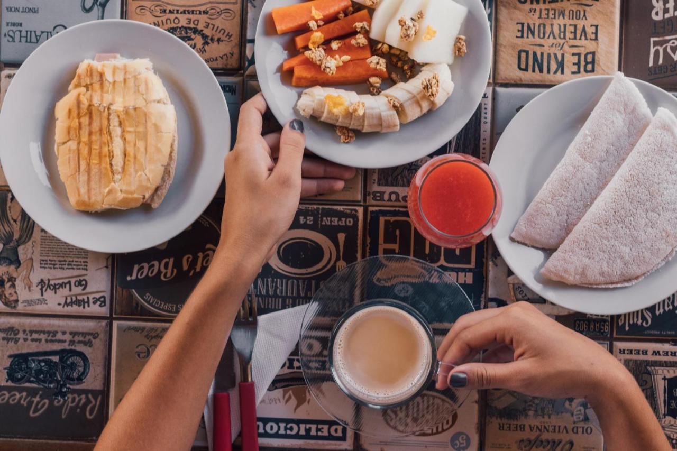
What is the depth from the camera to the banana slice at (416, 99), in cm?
70.3
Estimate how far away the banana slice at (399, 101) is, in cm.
70.4
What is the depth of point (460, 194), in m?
0.685
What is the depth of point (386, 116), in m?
0.704
